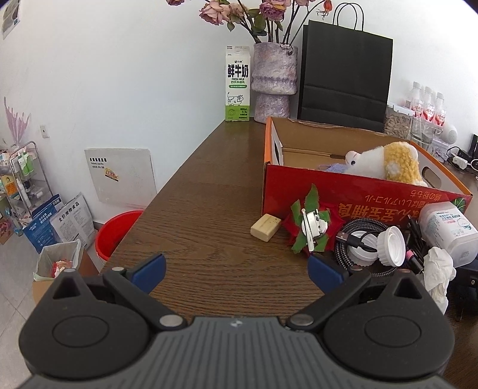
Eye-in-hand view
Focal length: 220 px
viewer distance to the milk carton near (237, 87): 59.1cm
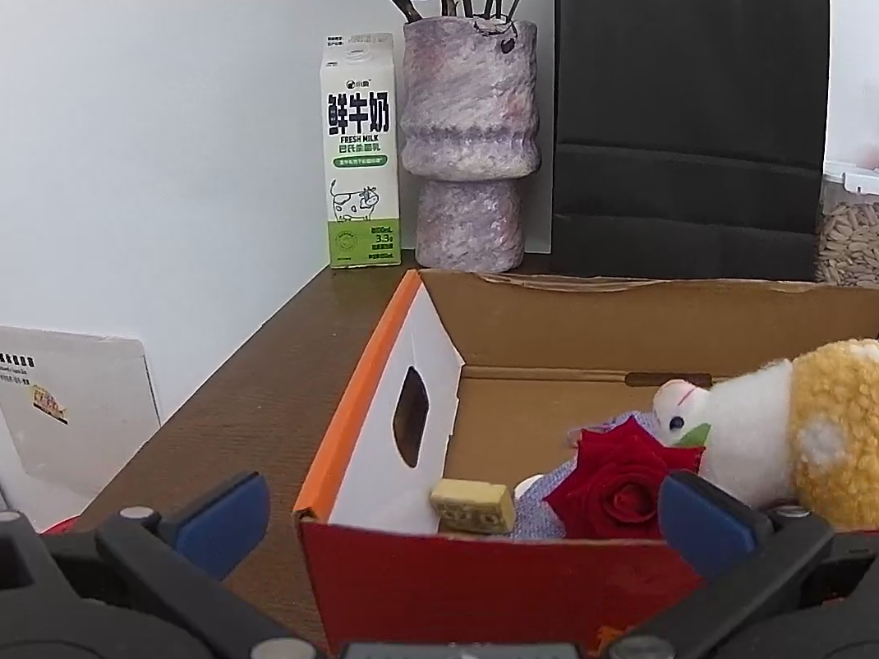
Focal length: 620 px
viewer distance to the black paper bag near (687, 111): 50.2cm
